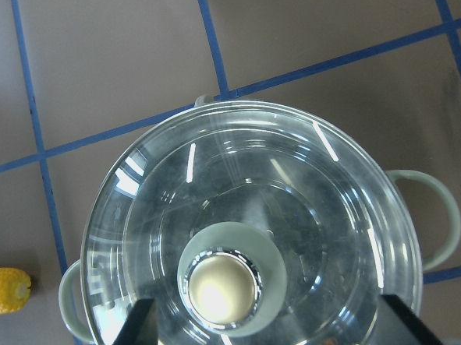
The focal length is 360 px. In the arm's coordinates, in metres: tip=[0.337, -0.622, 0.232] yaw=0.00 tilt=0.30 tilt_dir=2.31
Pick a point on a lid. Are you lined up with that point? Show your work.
Lid: pixel (236, 276)
Where the gripper would land: (279, 278)
Offset right in the image ~ -0.021 m
Offset up in the image ~ 0.006 m
Image right, in the arm's axes = (cos(yaw), sin(yaw)) = (cos(0.00), sin(0.00)) = (1.000, 0.000)
Image up, in the arm's axes = (-sin(yaw), cos(yaw)) = (0.000, 1.000)
Move = offset right * image right + offset up * image up = -0.021 * (1.000, 0.000) + 0.006 * (0.000, 1.000) = (-0.021, 0.006) m
Target = tip + move = (0.337, -0.622) + (-0.021, 0.006) = (0.316, -0.616) m
Distance to move = sqrt((-0.021)**2 + 0.006**2) = 0.022 m
Lined up (within 0.02 m)? 0.022 >= 0.02, so no
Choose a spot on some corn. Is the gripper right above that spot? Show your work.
Corn: pixel (7, 283)
Where the gripper would land: (279, 278)
Offset right in the image ~ -0.319 m
Offset up in the image ~ -0.032 m
Image right, in the arm's axes = (cos(yaw), sin(yaw)) = (cos(0.00), sin(0.00)) = (1.000, 0.000)
Image up, in the arm's axes = (-sin(yaw), cos(yaw)) = (0.000, 1.000)
Move = offset right * image right + offset up * image up = -0.319 * (1.000, 0.000) + (-0.032) * (0.000, 1.000) = (-0.319, -0.032) m
Target = tip + move = (0.337, -0.622) + (-0.319, -0.032) = (0.018, -0.654) m
Distance to move = sqrt((-0.319)**2 + (-0.032)**2) = 0.321 m
Lined up (within 0.02 m)? 0.321 >= 0.02, so no
